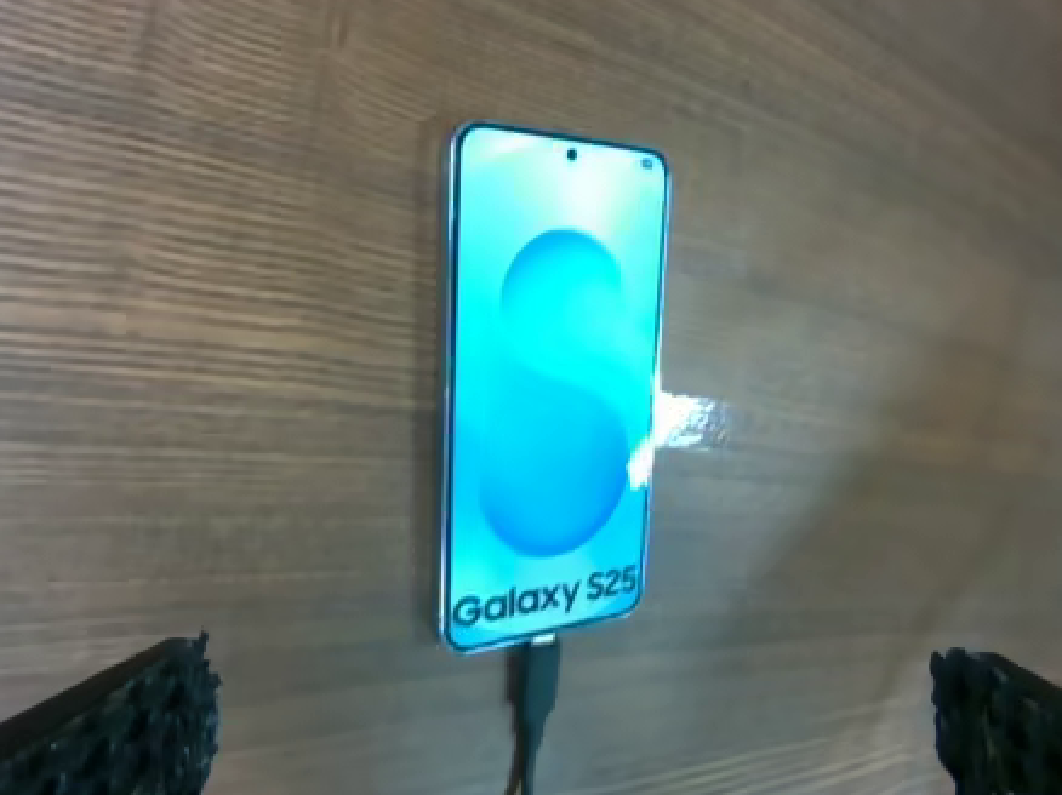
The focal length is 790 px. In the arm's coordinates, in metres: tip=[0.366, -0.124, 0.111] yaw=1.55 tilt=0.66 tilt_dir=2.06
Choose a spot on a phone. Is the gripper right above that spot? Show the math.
Phone: pixel (556, 243)
Spot straight below the gripper: (310, 474)
Gap right in the image ≈ 0.066 m
Gap up in the image ≈ 0.058 m
Image right, in the arm's axes = (cos(yaw), sin(yaw)) = (cos(1.55), sin(1.55)) = (0.021, 1.000)
Image up, in the arm's axes = (-sin(yaw), cos(yaw)) = (-1.000, 0.021)
Move = gap right * image right + gap up * image up = 0.066 * (0.021, 1.000) + 0.058 * (-1.000, 0.021) = (-0.057, 0.067) m
Goal = tip + move = (0.366, -0.124) + (-0.057, 0.067) = (0.309, -0.057) m
Distance to move = sqrt((-0.057)^2 + 0.067^2) = 0.088 m
Lined up (within 0.02 m)? 0.088 >= 0.02, so no
